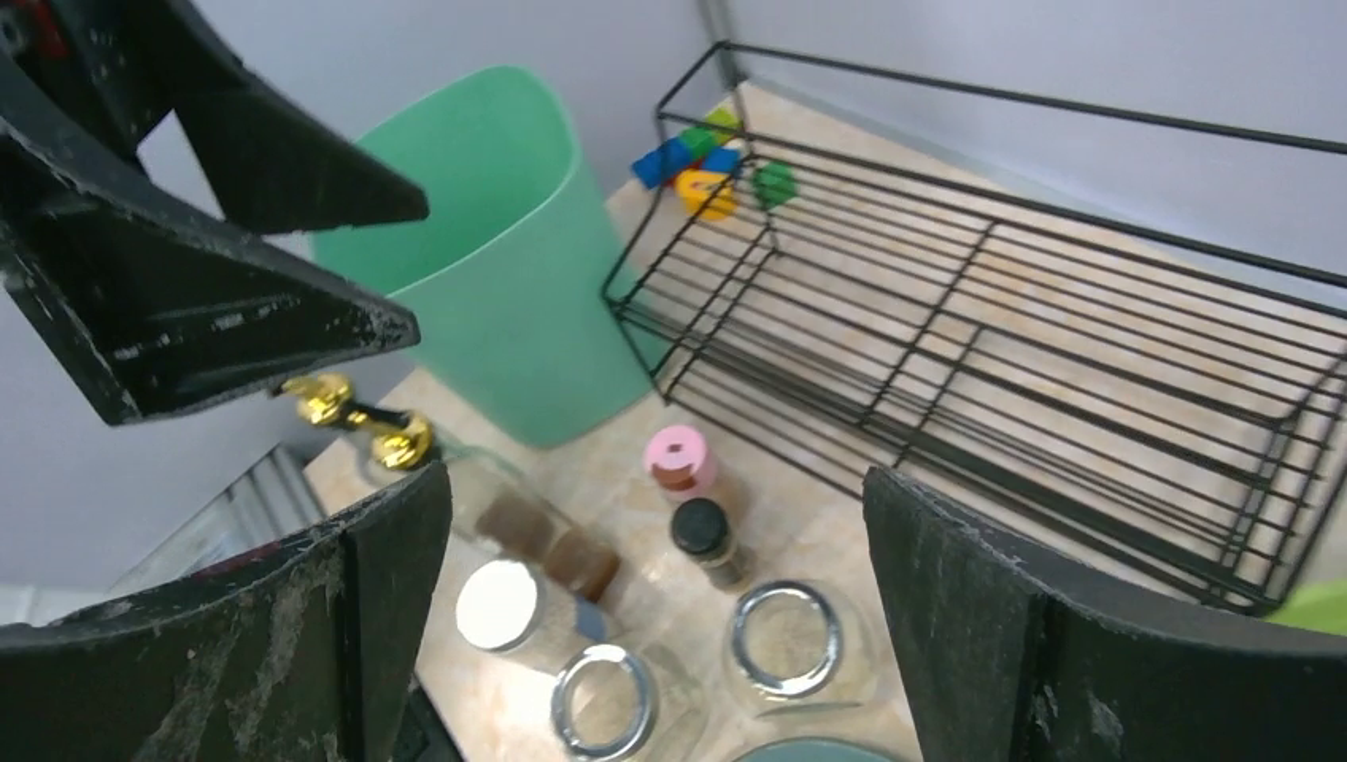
- Is the small jar located at x=526, y=619's width under 2.5 centimeters?
- no
- The small jar located at x=526, y=619 — how long is it? Measure in centimetres.
- 8.7 centimeters
- Depth of the gold pourer located at x=399, y=432 from the viewer? Measure in centimetres.
- 37.4 centimeters
- Depth to the small jar located at x=526, y=619, please. Measure in centimetres.
- 42.1 centimeters
